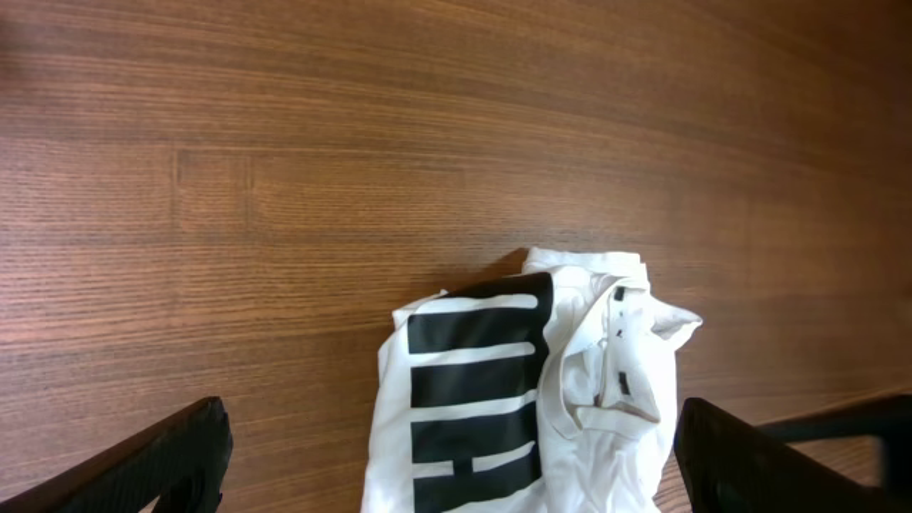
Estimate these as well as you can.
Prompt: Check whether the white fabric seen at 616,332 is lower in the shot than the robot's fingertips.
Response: no

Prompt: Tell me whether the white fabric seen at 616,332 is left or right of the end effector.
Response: right

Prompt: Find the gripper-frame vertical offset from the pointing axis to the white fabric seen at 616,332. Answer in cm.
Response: 9 down

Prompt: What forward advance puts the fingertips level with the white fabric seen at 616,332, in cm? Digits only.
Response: 15

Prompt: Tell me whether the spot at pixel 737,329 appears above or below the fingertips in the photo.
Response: above

